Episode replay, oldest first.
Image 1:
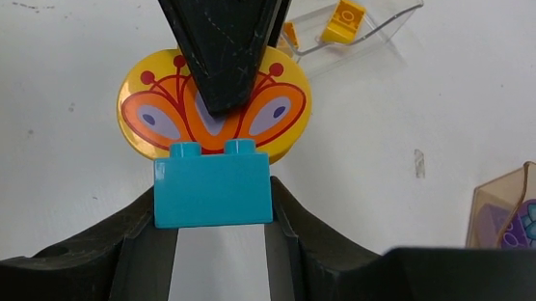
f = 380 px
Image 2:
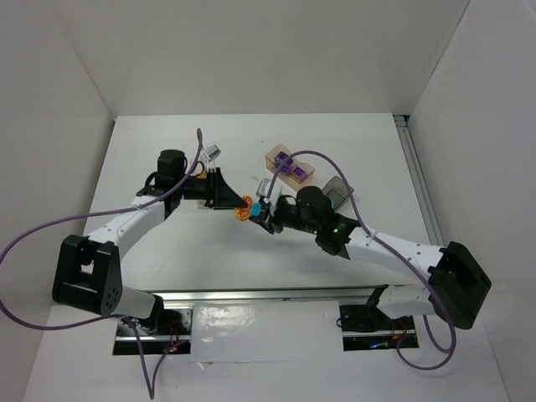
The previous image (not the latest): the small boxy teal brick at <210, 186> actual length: 3 centimetres
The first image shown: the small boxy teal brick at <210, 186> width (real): 2 centimetres
